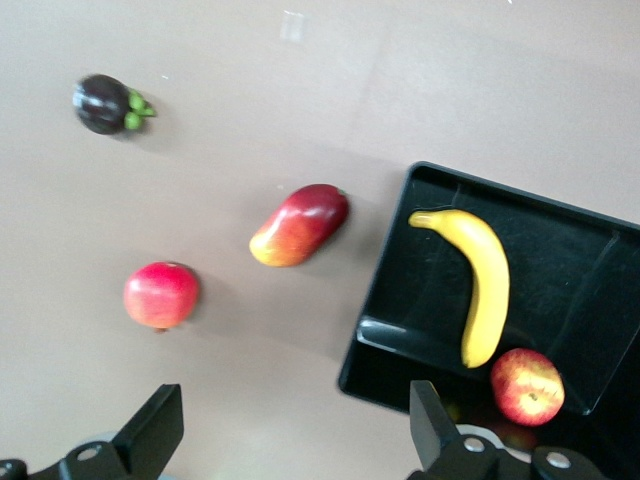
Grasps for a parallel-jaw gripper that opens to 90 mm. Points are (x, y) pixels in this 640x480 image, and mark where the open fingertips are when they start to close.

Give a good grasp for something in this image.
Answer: [[460, 282], [513, 264]]

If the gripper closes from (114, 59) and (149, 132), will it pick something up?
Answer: No

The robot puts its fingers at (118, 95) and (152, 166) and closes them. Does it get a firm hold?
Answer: No

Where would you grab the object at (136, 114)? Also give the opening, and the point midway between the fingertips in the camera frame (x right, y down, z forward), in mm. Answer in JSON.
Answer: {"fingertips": [[113, 66], [113, 144]], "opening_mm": 83, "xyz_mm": [-233, -153, 428]}

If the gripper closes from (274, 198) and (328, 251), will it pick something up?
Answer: Yes

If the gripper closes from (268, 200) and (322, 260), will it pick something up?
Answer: Yes

